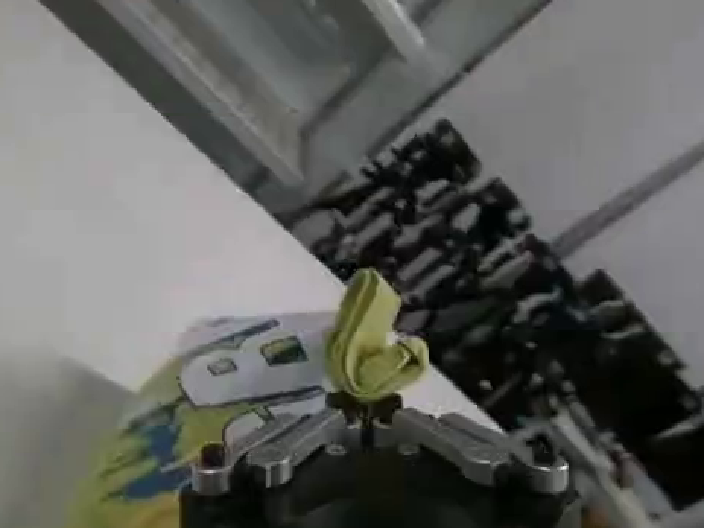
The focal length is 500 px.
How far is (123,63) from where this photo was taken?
1.22 meters

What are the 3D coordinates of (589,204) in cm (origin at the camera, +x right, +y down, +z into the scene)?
(89.6, -22.4, 193.6)

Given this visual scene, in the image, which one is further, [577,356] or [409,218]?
[577,356]

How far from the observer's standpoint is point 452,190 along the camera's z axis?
1177mm

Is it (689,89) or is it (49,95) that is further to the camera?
(689,89)

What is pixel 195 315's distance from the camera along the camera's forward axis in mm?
388

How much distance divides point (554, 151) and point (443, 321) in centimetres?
72.0

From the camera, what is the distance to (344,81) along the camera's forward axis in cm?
134.3

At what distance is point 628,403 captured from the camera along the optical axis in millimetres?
1825

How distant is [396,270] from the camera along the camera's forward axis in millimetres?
1397

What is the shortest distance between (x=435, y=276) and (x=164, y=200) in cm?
122.3

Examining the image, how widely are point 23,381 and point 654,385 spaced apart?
1.98 m

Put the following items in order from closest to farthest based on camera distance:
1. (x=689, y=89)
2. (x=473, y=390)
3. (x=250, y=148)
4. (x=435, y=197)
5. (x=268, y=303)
(x=268, y=303), (x=250, y=148), (x=435, y=197), (x=473, y=390), (x=689, y=89)

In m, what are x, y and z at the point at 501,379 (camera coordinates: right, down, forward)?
(0.486, 0.379, 1.653)

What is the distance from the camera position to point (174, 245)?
1.397 ft

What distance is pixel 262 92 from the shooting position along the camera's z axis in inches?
49.72

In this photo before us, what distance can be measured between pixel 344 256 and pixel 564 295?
2.220 feet

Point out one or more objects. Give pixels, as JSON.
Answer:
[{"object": "T-shirt", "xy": [374, 344]}]
